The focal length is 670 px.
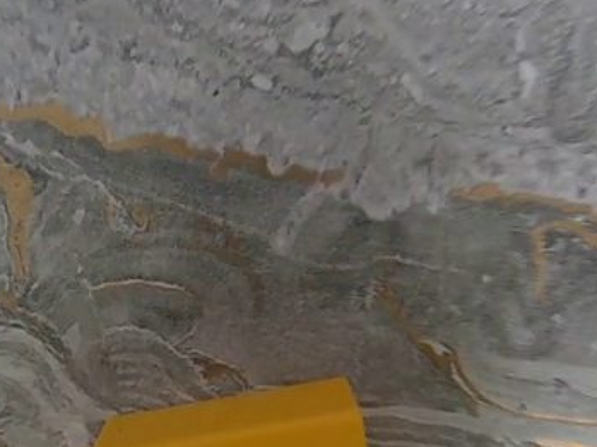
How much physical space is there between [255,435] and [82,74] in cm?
5.7

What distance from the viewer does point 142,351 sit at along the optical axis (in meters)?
0.10

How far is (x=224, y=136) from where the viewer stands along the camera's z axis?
100mm

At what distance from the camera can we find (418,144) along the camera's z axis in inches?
4.03

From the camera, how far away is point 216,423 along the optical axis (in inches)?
3.68

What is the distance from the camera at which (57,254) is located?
0.10 m

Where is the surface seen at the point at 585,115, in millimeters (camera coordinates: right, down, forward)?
(43, -16, 104)

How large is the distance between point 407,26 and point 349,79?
11mm

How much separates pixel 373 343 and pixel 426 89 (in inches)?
1.53

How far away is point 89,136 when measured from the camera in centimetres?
9.8

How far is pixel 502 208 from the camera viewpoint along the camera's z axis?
0.10m

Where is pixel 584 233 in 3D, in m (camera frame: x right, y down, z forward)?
(0.044, 0.002, 0.106)

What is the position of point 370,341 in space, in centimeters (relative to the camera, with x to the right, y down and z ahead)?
(1.1, 1.9, 10.5)

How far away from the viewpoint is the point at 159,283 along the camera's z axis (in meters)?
0.10

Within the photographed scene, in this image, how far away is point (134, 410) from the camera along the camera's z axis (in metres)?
0.10

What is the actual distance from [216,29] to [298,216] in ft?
0.10

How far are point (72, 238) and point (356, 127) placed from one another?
4.5cm
